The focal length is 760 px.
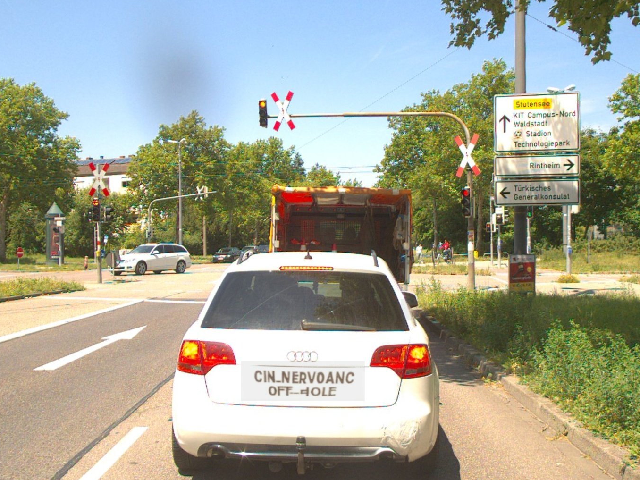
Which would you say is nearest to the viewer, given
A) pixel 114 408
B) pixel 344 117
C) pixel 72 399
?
pixel 114 408

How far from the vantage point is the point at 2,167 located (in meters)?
66.7

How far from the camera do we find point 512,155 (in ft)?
60.8

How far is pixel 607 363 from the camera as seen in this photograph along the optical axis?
7147 millimetres

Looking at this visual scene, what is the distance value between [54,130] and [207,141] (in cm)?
1473

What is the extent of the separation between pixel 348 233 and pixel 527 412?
8178 millimetres

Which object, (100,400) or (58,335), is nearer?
(100,400)

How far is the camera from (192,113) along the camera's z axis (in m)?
77.0

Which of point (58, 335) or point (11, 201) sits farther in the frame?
point (11, 201)

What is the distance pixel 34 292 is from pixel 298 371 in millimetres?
19514

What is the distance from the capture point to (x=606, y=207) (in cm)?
6248

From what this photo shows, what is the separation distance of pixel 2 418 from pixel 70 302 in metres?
13.9

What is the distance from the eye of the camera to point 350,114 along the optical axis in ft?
82.0

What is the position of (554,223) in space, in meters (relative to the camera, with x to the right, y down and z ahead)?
(19.23, -1.24, 62.49)

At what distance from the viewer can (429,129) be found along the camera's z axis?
71.1 meters

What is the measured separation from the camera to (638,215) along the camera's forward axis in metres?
61.2

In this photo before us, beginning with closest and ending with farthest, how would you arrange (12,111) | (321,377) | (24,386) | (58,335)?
1. (321,377)
2. (24,386)
3. (58,335)
4. (12,111)

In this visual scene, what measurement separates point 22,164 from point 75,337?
58.3m

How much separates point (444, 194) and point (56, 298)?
2059 inches

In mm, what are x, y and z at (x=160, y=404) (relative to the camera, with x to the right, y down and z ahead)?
(-1496, 1473, 7149)

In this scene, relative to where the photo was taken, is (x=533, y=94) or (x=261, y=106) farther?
(x=261, y=106)

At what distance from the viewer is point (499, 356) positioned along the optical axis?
912 centimetres

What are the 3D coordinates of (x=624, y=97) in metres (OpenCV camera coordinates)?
(21.18, -9.41, 53.07)
